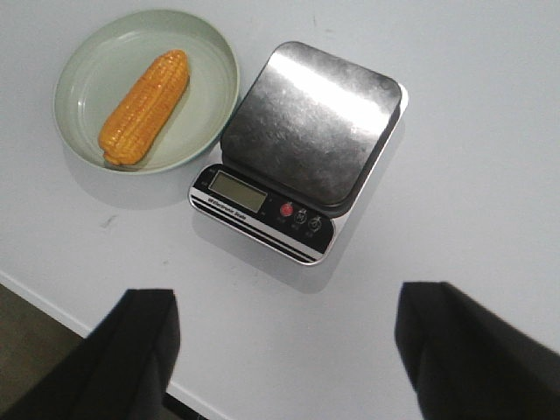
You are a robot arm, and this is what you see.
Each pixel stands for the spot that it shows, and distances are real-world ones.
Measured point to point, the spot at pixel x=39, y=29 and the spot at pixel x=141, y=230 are 29.7 cm apart.
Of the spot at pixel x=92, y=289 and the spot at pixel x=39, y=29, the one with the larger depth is the spot at pixel x=39, y=29.
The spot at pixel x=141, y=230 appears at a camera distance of 42.5 cm.
